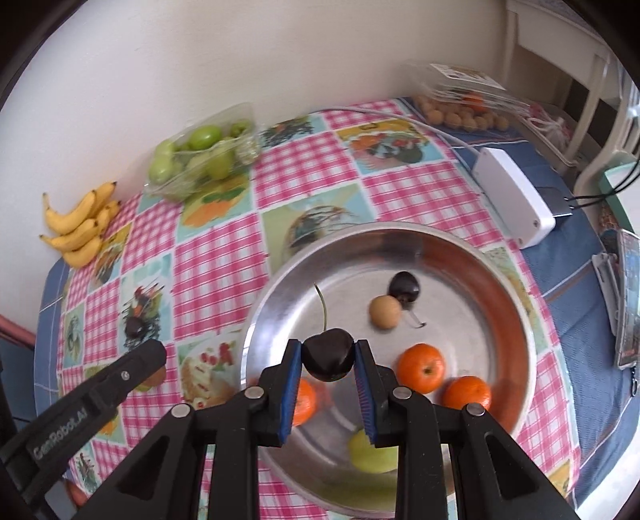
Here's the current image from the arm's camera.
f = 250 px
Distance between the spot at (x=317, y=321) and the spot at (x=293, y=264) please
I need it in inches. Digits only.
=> 2.1
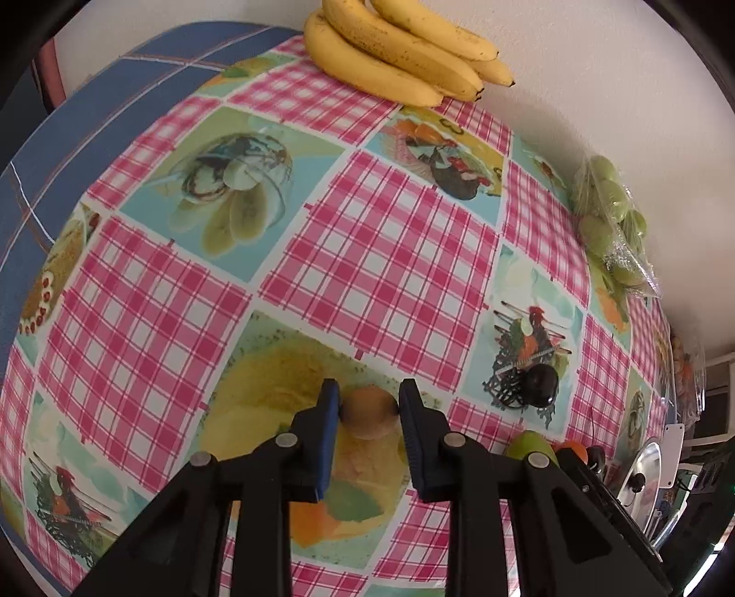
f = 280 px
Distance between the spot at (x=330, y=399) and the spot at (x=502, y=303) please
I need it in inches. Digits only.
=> 5.5
